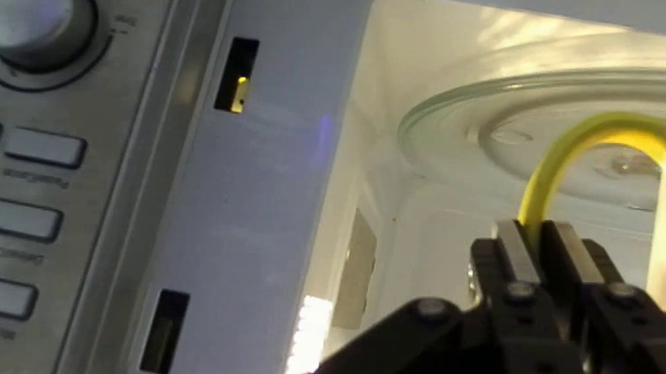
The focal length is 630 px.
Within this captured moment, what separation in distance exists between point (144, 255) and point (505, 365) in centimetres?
14.0

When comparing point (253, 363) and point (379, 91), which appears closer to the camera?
point (253, 363)

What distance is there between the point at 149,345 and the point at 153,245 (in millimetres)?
31

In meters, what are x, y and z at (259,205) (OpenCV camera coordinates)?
(-0.024, 0.006, 0.211)

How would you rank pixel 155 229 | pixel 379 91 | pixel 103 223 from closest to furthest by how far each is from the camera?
pixel 103 223, pixel 155 229, pixel 379 91

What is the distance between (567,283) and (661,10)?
12.5 centimetres

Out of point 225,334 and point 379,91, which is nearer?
point 225,334

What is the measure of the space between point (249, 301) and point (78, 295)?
4.9 centimetres

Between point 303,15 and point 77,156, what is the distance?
0.291ft

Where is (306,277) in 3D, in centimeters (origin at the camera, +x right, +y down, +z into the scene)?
(-0.8, 2.9, 20.5)

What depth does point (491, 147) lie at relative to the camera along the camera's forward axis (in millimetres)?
339

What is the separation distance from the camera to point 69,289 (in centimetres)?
18.5

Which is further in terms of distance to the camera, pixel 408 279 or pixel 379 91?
pixel 408 279

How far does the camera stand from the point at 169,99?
0.671 feet

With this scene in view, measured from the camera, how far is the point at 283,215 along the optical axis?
0.688 feet

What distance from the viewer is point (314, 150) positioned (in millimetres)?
214

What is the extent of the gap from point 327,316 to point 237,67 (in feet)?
0.340

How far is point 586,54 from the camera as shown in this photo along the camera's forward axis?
225 mm

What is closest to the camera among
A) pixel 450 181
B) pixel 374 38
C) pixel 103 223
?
pixel 103 223

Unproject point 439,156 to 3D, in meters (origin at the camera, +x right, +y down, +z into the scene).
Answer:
(0.064, -0.018, 0.366)

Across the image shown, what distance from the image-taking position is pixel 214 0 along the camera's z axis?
0.222m

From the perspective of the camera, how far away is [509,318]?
4.50 inches

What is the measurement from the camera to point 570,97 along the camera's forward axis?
25.6 centimetres
